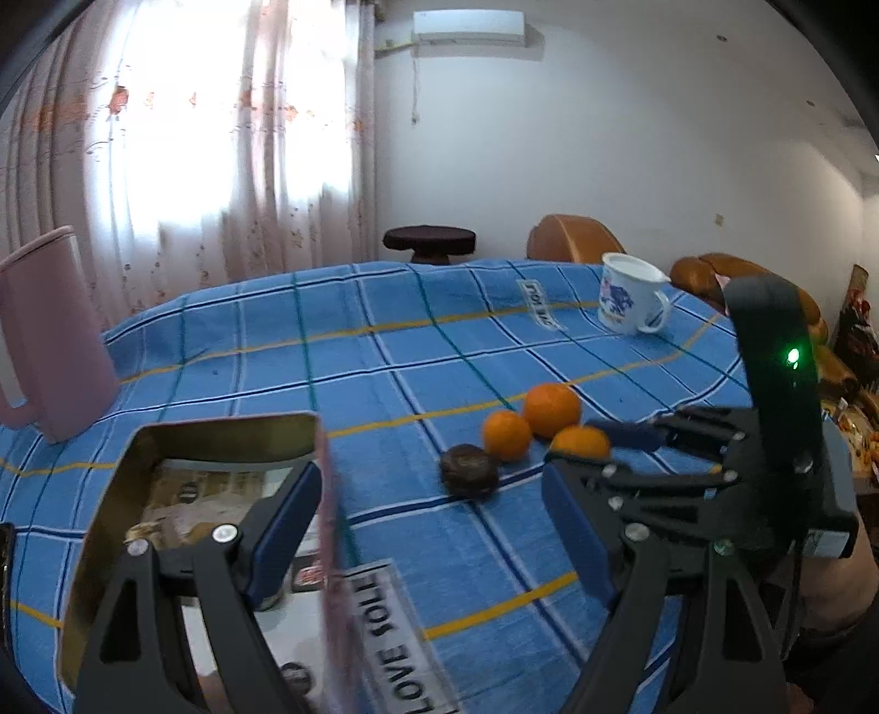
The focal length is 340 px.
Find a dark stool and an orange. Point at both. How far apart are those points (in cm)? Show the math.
Dark stool: at (432, 244), depth ≈ 194.8 cm
Orange: at (505, 430), depth ≈ 21.8 cm
Gap across the image ≈ 84.3 cm
Depth gap = 194.8 - 21.8 = 173.0 cm
Distance = √(gap across the image² + depth gap²) = √(84.3² + 173.0²) = 192.4 cm
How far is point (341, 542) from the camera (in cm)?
17.0
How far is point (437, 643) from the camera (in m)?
0.122
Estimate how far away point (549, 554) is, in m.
0.163
